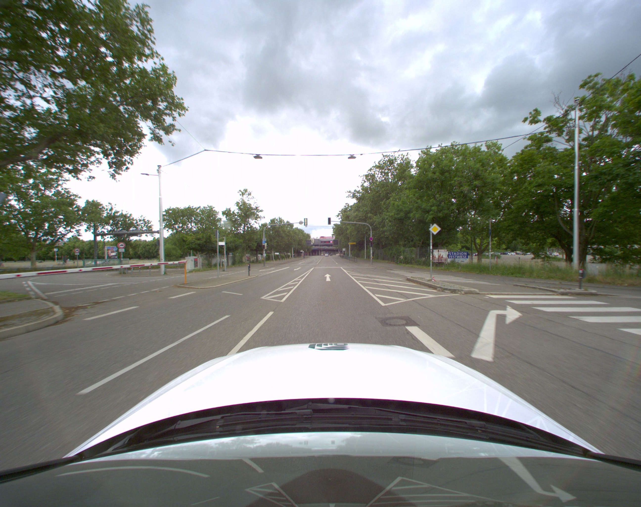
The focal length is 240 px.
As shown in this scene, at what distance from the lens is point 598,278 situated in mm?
14738

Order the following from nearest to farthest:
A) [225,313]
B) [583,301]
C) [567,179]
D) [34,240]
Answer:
[225,313], [583,301], [567,179], [34,240]

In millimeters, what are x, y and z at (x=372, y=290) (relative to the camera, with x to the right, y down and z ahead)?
(1992, 1581, 10003)

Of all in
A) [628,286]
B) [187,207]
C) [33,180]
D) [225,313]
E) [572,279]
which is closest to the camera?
[225,313]

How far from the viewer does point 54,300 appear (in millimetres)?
9606

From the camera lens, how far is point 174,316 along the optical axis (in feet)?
20.7

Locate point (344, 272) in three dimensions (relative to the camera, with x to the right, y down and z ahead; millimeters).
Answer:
(1615, 1679, 20027)

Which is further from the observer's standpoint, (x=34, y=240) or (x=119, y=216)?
(x=119, y=216)

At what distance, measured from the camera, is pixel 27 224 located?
29.2m

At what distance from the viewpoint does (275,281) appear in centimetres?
1426

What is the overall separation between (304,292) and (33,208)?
1562 inches

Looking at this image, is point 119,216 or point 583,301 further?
point 119,216

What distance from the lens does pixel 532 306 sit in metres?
7.17

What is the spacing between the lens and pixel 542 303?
7.59m

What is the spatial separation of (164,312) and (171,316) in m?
0.86

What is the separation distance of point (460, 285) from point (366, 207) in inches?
1240

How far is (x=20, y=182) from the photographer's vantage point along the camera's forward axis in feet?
45.1

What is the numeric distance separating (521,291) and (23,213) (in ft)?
160

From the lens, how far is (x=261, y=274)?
65.0 ft

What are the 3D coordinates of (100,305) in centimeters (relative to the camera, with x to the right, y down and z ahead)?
(-771, 180, 823)

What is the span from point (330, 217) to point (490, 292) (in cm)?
2520

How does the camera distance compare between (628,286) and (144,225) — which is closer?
(628,286)

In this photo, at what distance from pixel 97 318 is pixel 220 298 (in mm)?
3282
